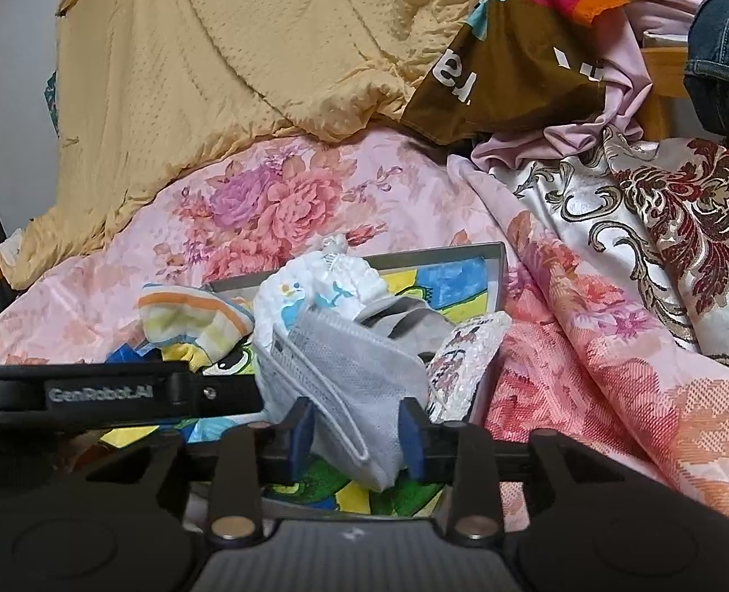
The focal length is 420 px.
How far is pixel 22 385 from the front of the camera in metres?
0.090

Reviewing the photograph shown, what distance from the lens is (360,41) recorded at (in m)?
0.765

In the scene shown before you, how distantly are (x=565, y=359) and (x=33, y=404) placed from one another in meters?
0.262

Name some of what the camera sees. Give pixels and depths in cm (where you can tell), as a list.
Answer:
- tray [495,276]
- grey face mask [350,376]: 15.5 cm

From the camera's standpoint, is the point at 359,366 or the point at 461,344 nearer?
the point at 359,366

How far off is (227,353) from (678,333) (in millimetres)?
369

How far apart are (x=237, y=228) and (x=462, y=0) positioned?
0.535 m

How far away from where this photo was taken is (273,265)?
555 mm

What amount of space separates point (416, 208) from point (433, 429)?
17.56 inches

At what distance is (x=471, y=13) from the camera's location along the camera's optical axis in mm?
544

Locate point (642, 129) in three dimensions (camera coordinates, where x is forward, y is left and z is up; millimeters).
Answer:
(366, -317, 191)

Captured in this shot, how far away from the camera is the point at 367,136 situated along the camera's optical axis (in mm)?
652

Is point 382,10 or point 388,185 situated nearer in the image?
point 388,185

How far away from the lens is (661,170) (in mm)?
251

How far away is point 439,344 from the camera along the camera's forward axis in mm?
275

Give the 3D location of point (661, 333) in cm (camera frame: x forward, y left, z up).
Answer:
(17.4, -15.4, -1.8)

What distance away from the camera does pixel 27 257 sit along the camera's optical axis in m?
0.640

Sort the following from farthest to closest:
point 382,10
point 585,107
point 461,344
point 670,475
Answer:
point 382,10 > point 585,107 > point 461,344 > point 670,475
